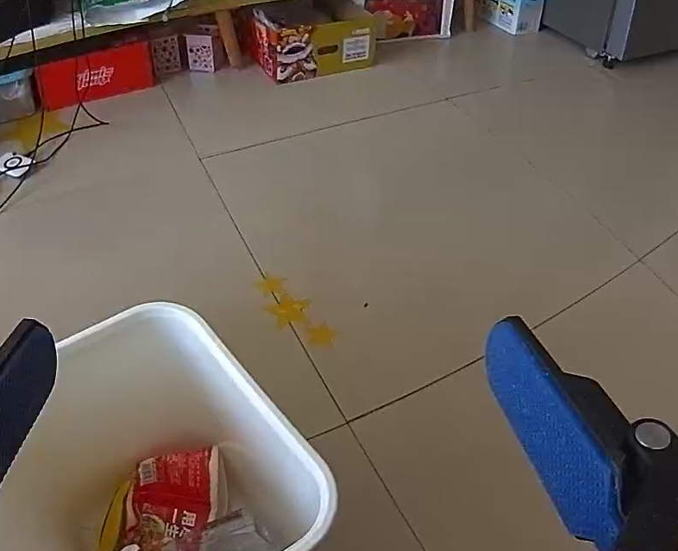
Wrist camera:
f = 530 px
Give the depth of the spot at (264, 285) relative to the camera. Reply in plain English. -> The z-distance from the camera to the spot at (264, 285) is 76.2 centimetres.
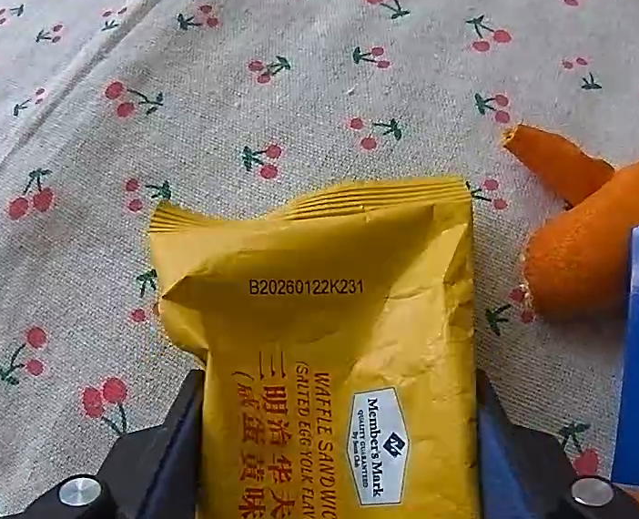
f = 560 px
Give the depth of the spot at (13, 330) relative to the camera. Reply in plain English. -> The z-distance from the camera to the spot at (13, 330) is 13.3 centimetres.
